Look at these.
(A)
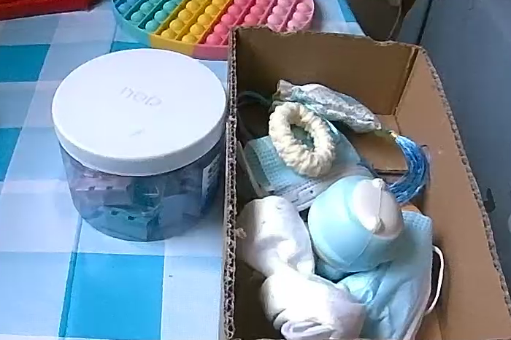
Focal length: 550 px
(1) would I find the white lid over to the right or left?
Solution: left
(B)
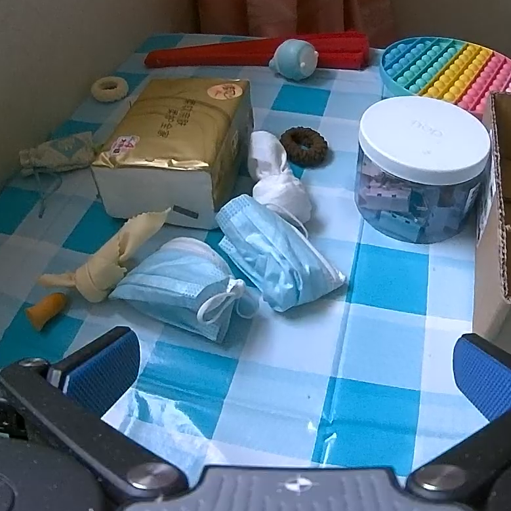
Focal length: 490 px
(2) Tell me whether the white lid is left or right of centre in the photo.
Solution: right
